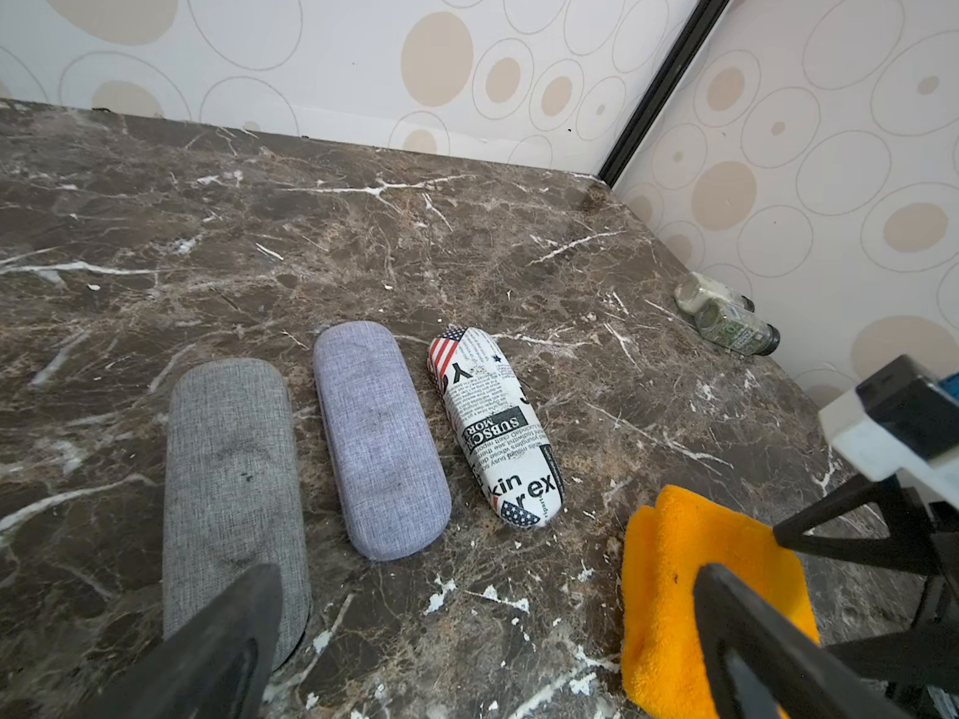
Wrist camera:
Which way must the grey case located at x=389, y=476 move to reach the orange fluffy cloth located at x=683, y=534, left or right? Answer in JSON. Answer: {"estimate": "right"}
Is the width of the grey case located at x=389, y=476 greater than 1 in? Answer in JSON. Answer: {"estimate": true}
